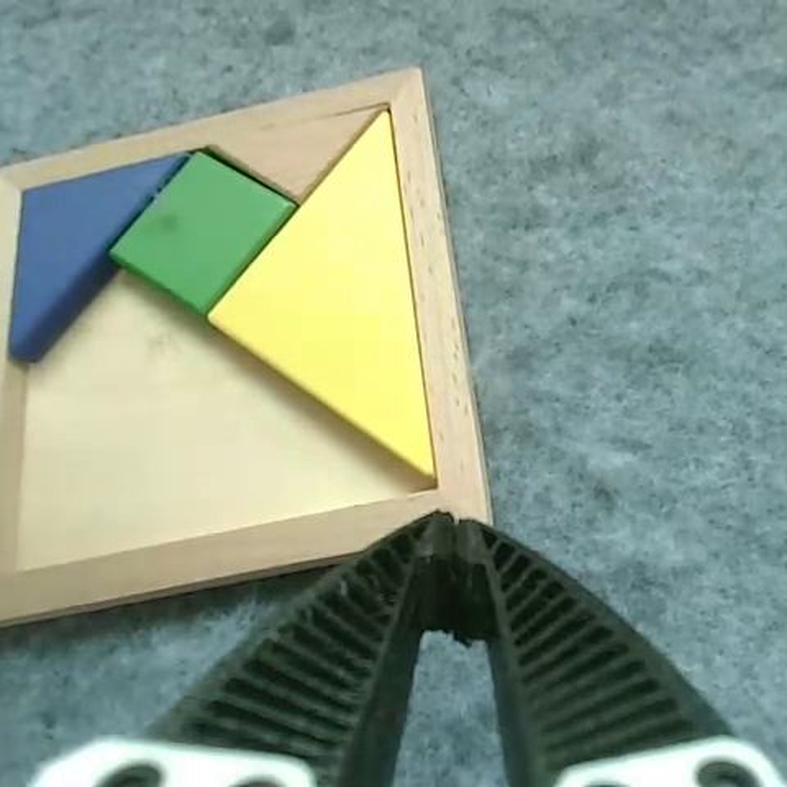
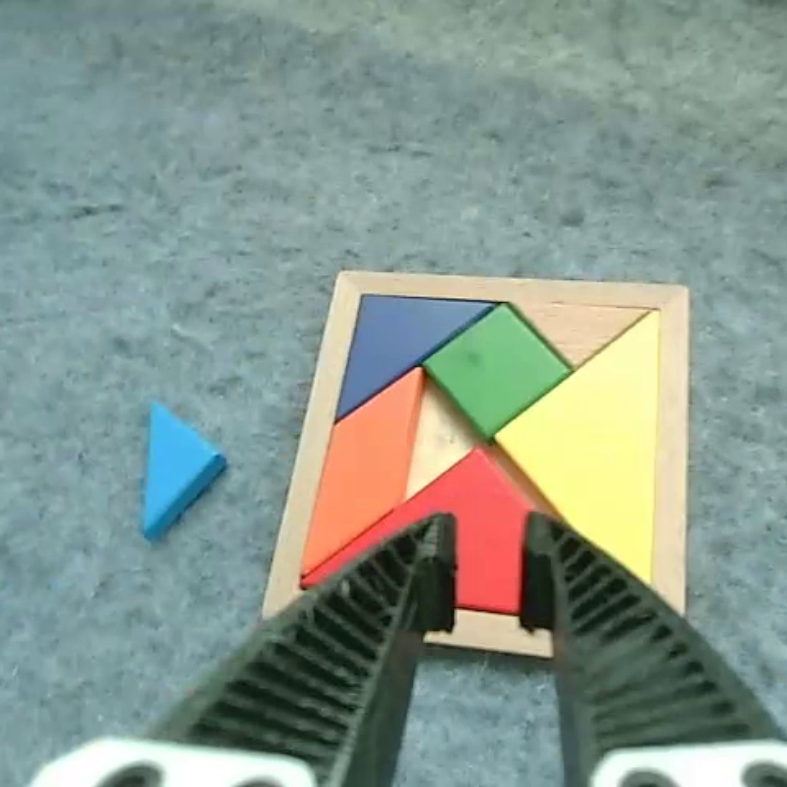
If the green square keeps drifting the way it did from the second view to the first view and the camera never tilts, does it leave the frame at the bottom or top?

top

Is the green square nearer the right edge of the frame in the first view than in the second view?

no

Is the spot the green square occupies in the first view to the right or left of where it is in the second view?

left

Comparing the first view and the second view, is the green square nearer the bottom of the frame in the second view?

yes

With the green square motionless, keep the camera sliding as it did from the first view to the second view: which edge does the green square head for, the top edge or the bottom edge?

the bottom edge

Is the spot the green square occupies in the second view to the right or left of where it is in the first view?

right

